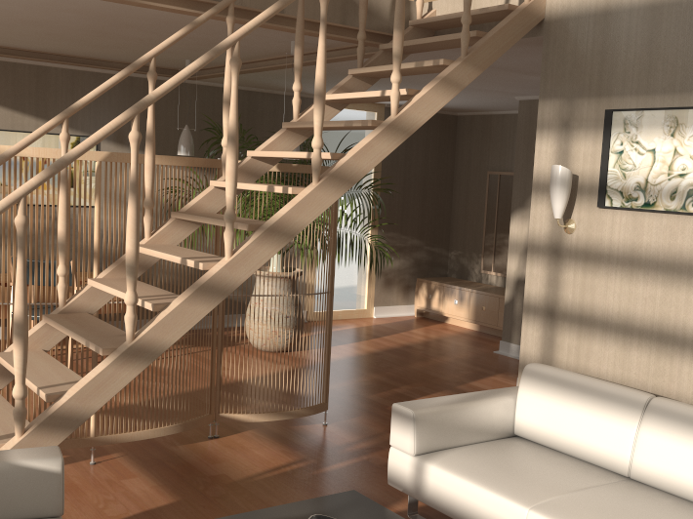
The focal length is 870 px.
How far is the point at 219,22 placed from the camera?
213 inches

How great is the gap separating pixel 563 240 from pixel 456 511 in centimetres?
164

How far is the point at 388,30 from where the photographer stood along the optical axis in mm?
5354

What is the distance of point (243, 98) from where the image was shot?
8.68 m

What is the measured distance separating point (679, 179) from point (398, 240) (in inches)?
241

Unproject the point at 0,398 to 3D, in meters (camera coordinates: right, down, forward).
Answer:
(-1.55, 0.63, 4.00)

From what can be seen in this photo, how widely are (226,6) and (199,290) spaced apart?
1.74m

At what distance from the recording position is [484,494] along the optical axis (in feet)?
11.2

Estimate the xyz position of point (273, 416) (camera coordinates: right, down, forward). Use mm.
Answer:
(-435, 943, 5234)

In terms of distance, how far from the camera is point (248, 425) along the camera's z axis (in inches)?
215

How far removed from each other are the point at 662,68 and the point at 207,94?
5.33 metres

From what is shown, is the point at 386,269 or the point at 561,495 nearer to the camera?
the point at 561,495

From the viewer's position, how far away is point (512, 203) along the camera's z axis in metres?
7.98

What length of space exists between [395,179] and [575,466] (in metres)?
6.43

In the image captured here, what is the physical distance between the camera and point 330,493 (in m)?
4.35

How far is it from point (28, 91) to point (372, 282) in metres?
4.09

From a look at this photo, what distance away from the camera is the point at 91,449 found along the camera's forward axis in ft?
15.3

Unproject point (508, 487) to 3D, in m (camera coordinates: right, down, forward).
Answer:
(0.65, 0.91, 3.42)

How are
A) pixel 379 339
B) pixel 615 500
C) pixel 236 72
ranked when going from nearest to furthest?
pixel 615 500 < pixel 236 72 < pixel 379 339

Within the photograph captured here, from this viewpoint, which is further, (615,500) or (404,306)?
(404,306)

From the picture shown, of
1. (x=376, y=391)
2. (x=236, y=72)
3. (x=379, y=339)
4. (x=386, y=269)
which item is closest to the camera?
(x=236, y=72)

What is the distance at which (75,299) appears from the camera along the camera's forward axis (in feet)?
14.2
